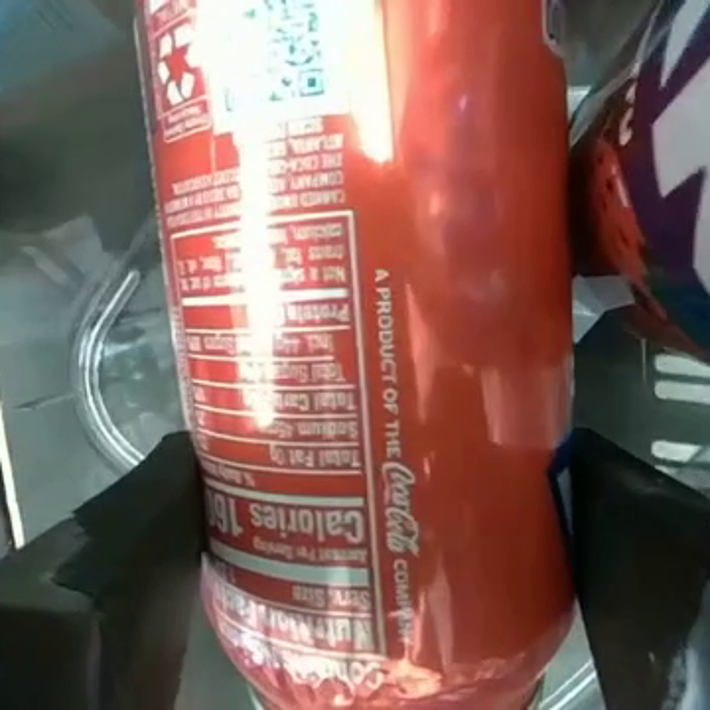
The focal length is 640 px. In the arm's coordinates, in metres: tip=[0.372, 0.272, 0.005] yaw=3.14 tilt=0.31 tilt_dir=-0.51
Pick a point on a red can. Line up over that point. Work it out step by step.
Red can: pixel (355, 117)
Going straight down, the gripper lands at: (357, 465)
Offset right in the image ≈ 0.005 m
Offset up in the image ≈ 0.052 m
Image right, in the arm's axes = (cos(yaw), sin(yaw)) = (cos(3.14), sin(3.14)) = (-1.000, 0.002)
Image up, in the arm's axes = (-sin(yaw), cos(yaw)) = (-0.002, -1.000)
Move = offset right * image right + offset up * image up = 0.005 * (-1.000, 0.002) + 0.052 * (-0.002, -1.000) = (-0.005, -0.052) m
Goal = tip + move = (0.372, 0.272) + (-0.005, -0.052) = (0.367, 0.220) m
Distance to move = sqrt((-0.005)^2 + (-0.052)^2) = 0.052 m
Lined up already (within 0.02 m)? 0.052 >= 0.02, so no
